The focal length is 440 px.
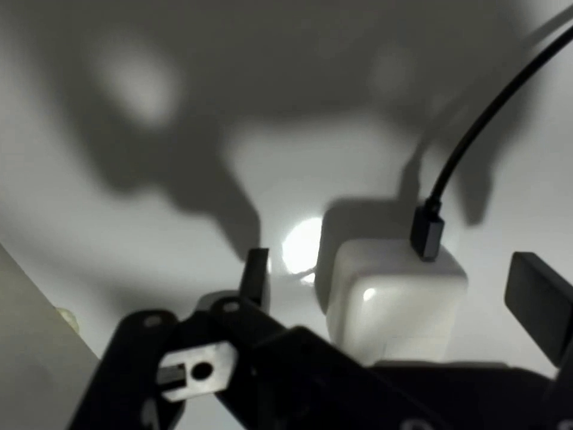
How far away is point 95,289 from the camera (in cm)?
17.2

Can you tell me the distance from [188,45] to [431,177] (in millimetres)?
95

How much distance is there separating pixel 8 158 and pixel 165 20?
0.068m

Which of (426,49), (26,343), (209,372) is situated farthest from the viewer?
(26,343)

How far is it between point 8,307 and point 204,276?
7.7 cm

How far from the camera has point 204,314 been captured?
117 mm

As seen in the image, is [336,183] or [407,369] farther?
[336,183]

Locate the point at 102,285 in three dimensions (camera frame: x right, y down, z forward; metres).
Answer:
(-0.070, 0.027, 0.171)

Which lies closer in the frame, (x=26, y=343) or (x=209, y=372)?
(x=209, y=372)

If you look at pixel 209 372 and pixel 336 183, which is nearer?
pixel 209 372

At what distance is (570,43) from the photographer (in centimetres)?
14.2

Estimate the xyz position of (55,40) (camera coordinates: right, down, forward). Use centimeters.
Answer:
(-6.6, -5.1, 13.1)

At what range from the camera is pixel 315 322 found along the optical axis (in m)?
0.188

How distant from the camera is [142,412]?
8.2 centimetres

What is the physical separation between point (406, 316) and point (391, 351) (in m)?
0.016

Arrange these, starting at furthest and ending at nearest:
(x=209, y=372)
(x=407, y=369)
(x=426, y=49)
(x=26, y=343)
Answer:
1. (x=26, y=343)
2. (x=426, y=49)
3. (x=209, y=372)
4. (x=407, y=369)

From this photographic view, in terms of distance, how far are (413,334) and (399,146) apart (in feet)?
0.218

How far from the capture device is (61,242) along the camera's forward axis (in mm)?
161

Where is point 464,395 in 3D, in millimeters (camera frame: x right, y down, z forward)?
(35, 36, 85)

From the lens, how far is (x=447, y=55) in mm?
141

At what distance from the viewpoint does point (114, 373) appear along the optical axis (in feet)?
0.300

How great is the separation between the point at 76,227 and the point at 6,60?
0.056 meters

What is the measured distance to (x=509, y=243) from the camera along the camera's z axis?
0.178 m
